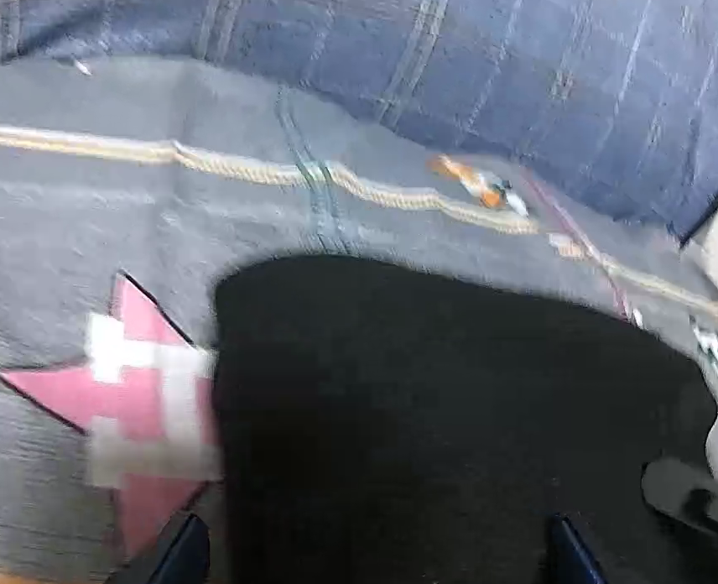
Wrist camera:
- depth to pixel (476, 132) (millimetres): 471
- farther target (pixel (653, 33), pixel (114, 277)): pixel (653, 33)
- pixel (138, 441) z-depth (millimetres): 135
